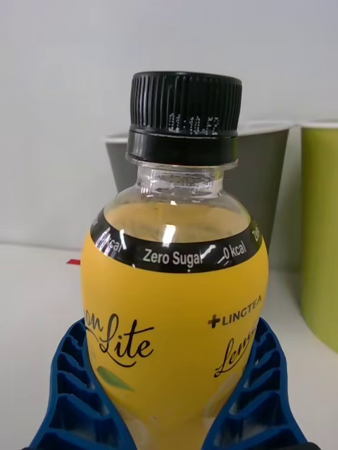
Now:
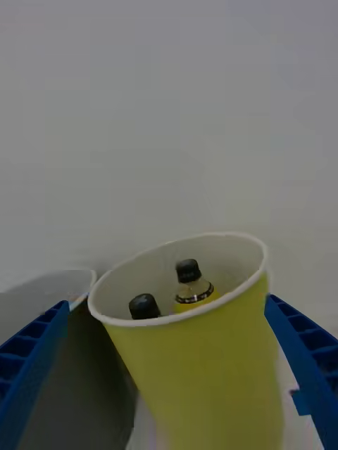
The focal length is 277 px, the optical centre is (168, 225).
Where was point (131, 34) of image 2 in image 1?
out of view
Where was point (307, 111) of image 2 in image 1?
out of view
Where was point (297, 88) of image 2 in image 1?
out of view
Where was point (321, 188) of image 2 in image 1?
out of view
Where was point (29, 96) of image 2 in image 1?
out of view
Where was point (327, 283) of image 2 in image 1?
out of view
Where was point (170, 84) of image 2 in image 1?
out of view
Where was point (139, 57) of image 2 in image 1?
out of view
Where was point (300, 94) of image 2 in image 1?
out of view
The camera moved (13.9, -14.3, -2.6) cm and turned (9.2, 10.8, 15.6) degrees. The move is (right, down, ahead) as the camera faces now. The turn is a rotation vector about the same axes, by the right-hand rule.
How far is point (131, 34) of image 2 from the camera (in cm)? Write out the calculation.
Match in image 1: out of view, so can't triangulate
Depth: about 32.7 cm
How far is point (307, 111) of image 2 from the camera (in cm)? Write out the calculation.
Match in image 1: out of view, so can't triangulate
Depth: about 34.0 cm
